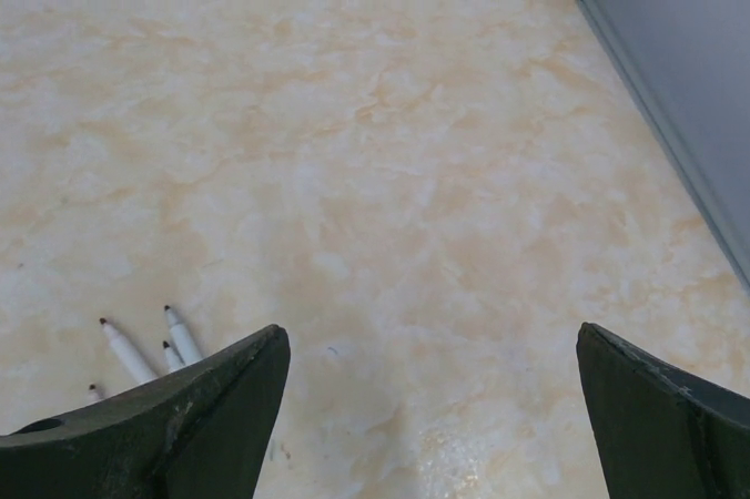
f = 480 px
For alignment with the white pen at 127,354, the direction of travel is left.
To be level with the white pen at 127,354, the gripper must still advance 2.3 inches.
